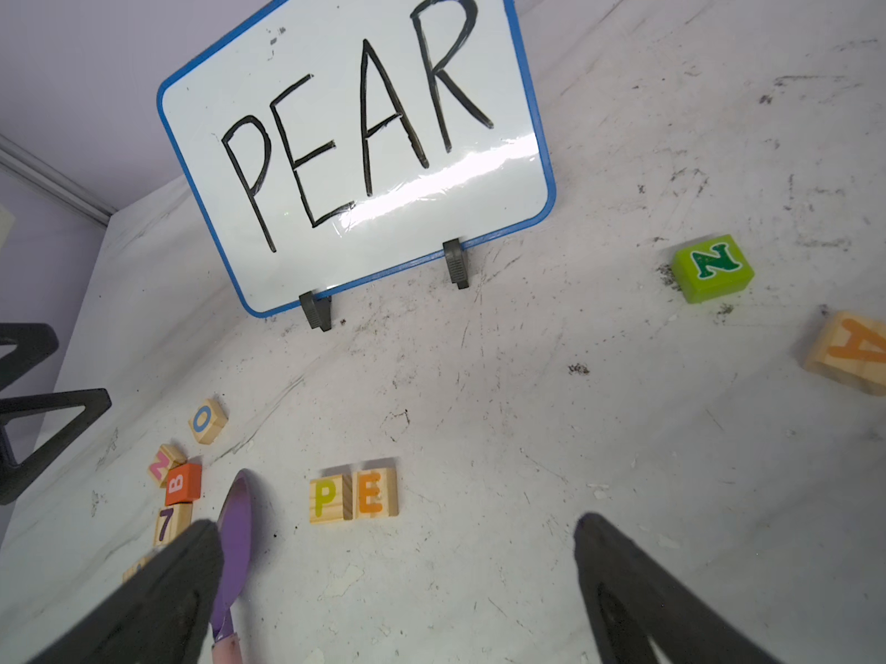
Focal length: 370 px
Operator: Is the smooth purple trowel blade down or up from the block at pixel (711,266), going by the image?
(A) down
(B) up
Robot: (A)
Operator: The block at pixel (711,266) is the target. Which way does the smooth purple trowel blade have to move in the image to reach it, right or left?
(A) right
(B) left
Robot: (A)
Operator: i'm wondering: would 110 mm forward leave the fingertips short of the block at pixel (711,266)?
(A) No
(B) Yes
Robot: (B)
